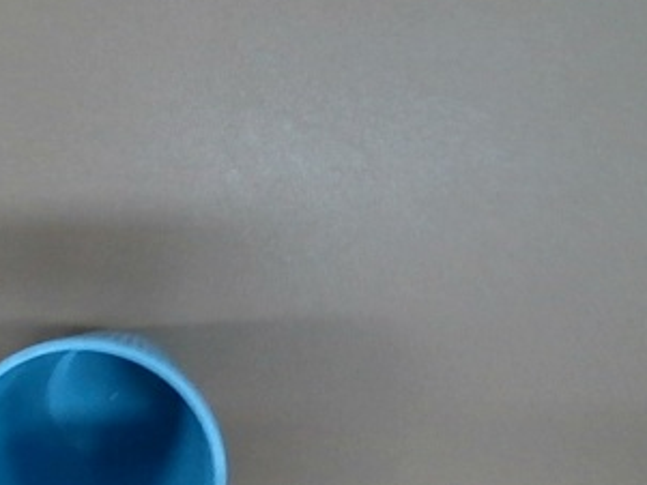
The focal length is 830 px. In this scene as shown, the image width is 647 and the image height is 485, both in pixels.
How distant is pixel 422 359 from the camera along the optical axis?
34.6cm

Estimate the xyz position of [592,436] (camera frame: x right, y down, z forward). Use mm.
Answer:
(110, 81, 360)

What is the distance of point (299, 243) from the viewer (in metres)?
0.335

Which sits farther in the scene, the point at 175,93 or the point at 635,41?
the point at 635,41

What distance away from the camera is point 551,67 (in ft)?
1.140

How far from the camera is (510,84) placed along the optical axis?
0.345m

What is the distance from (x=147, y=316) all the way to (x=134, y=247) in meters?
0.028

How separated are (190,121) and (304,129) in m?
0.045

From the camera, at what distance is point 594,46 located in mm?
350

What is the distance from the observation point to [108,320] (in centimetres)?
32.4

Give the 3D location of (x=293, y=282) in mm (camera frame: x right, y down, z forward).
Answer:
(-13, 16, 336)

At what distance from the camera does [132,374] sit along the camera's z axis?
319 millimetres

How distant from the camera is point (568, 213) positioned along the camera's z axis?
35.2cm

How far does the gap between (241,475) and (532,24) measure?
21.2 centimetres

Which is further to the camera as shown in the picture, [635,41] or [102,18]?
[635,41]

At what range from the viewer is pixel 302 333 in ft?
1.108

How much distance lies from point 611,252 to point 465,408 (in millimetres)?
86

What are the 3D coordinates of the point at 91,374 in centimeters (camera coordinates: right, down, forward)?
(-9.1, 5.2, 31.7)

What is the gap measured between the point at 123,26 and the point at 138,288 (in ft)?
0.333

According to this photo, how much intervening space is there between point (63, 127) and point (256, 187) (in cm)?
7.9
